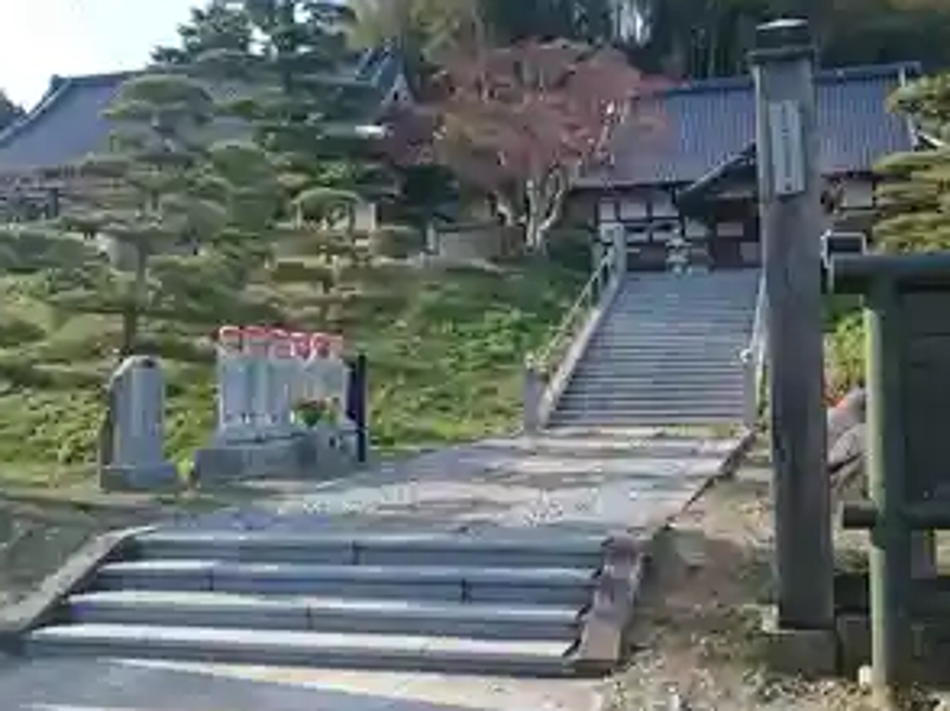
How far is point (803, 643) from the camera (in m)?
4.891
